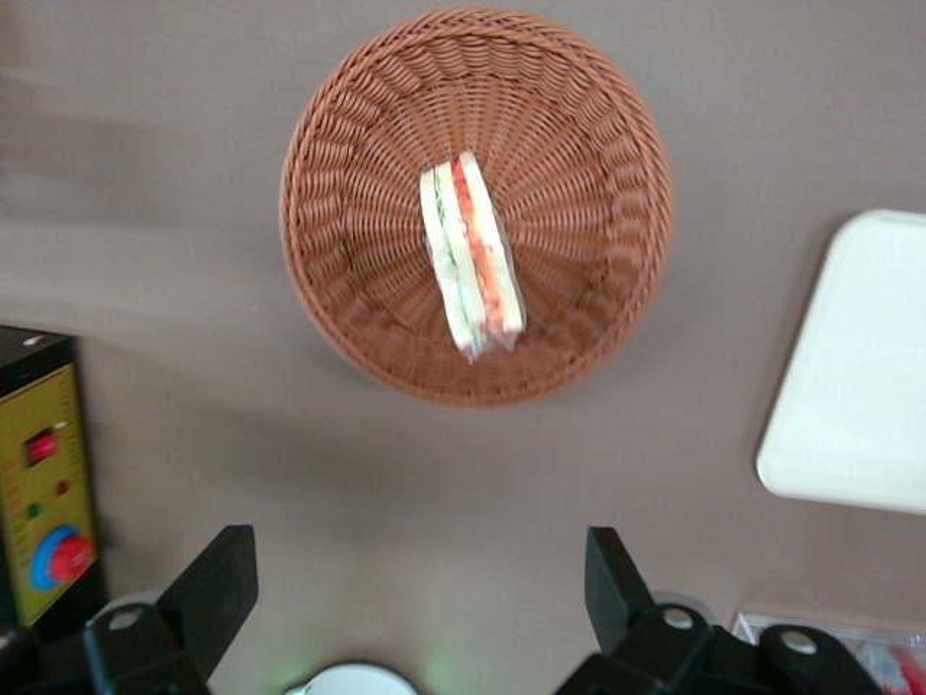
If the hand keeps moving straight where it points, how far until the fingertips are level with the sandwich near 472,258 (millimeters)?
243 millimeters
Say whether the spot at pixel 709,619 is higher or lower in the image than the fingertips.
lower
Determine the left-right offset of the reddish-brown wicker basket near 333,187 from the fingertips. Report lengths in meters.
left by 0.094 meters
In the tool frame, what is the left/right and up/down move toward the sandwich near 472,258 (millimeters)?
right by 17 millimeters, up by 80 millimeters
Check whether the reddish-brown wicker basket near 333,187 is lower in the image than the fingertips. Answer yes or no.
no
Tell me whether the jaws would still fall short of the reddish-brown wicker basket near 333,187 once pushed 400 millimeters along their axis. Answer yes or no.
no
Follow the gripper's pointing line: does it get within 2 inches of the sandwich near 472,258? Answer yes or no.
no
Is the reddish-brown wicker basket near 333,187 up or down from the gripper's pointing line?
up
